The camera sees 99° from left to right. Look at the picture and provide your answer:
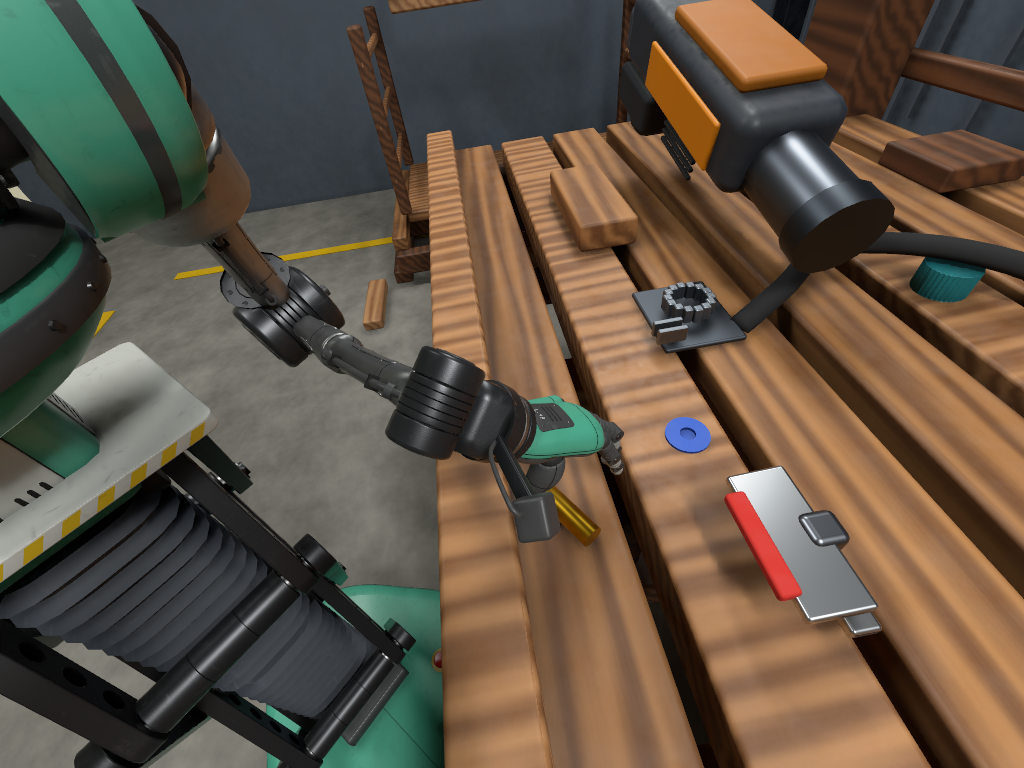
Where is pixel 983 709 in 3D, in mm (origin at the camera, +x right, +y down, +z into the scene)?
(385, 266, 357)

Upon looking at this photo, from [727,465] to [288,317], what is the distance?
54.6 centimetres

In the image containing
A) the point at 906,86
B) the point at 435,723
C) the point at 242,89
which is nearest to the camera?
the point at 435,723

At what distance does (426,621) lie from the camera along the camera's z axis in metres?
1.035

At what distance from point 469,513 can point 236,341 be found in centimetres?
238.0

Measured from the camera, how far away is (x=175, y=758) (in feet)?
3.663

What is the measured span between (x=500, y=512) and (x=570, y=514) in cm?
8.2

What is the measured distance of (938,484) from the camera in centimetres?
51.7

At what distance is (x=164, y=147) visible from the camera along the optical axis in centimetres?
25.7

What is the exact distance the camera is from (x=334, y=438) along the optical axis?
1.795m

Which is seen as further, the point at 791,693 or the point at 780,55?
the point at 780,55

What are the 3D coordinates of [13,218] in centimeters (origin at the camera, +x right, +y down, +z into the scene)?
(-30.7, -10.2, 26.9)

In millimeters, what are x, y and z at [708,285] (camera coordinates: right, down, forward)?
(352, -176, 783)

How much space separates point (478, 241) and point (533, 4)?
288.1cm

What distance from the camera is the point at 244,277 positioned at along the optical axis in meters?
0.440

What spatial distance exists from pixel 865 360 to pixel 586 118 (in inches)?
135.11

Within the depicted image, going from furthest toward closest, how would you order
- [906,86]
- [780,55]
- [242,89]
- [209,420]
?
[242,89]
[906,86]
[780,55]
[209,420]

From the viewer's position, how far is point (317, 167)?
11.035 ft

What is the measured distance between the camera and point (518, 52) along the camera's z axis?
3.037 m

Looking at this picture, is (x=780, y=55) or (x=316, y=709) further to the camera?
(x=316, y=709)

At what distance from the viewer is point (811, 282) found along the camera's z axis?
75.8 cm

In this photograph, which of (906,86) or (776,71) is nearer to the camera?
(776,71)

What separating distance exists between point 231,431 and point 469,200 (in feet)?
4.894
